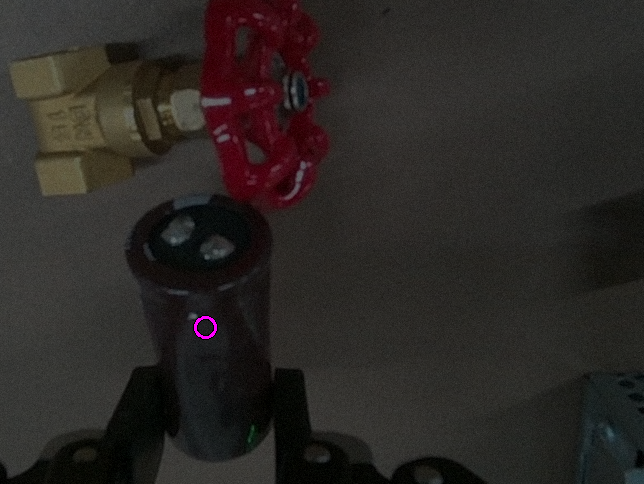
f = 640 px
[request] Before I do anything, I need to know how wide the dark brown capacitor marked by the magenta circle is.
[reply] 0.026 meters
